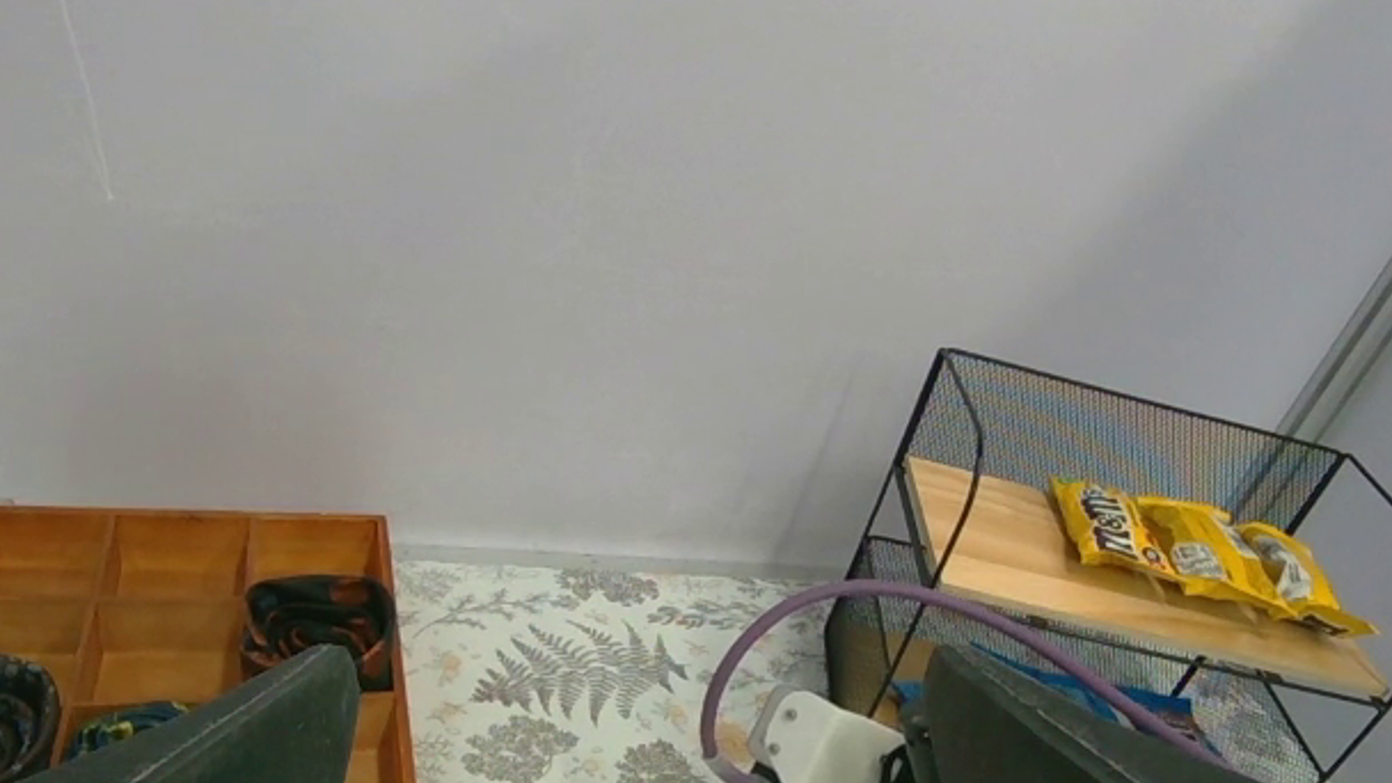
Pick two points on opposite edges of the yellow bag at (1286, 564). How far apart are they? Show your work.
Actual size ≈ 9.3 cm
Edge pixels: (1254, 525), (1343, 633)
Size in the image = sqrt((1343 - 1254)^2 + (633 - 525)^2) = 140 px
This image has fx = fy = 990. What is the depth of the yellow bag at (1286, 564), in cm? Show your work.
Depth = focal length * actual size / size in the image = 990 * 9.3 / 140 = 65.8 cm
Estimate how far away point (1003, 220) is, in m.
0.705
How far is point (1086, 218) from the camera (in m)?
0.717
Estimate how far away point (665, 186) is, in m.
0.637
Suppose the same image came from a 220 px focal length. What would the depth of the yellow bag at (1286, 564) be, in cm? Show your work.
Depth = focal length * actual size / size in the image = 220 * 9.3 / 140 = 14.6 cm
